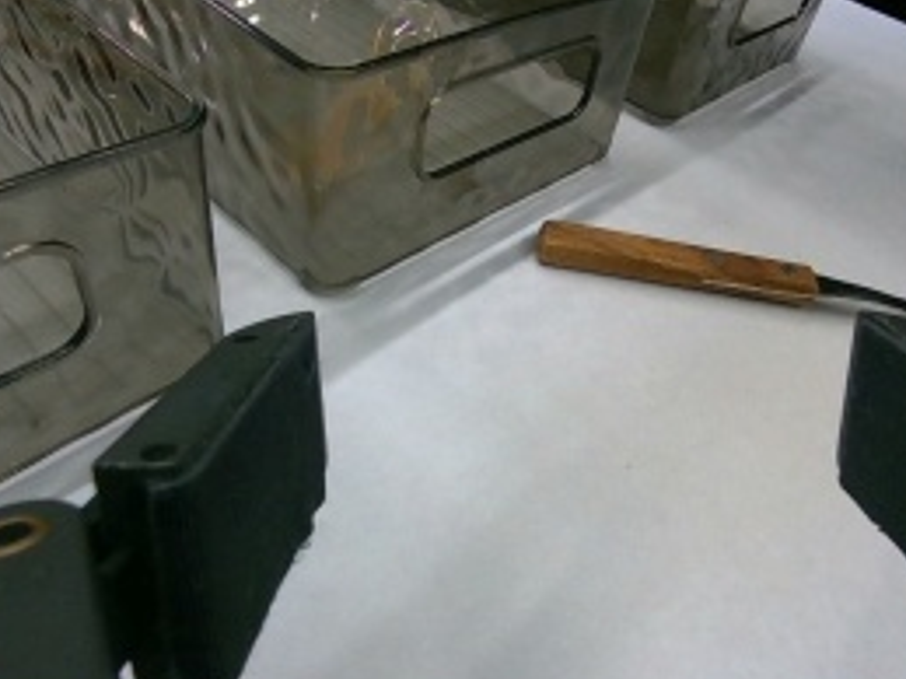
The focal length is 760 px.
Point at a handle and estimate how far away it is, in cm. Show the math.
Position in the image: (571, 246)
Edges: (539, 240), (815, 285)
Apparent span = sqrt((815 - 539)^2 + (285 - 240)^2) = 280 px
Real span ≈ 9.8 cm
Distance from the camera = focal length * real span / apparent span = 760 * 9.8 / 280 = 26.6 cm
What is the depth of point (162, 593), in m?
0.07
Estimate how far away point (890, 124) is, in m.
0.40
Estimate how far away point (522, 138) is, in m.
0.26
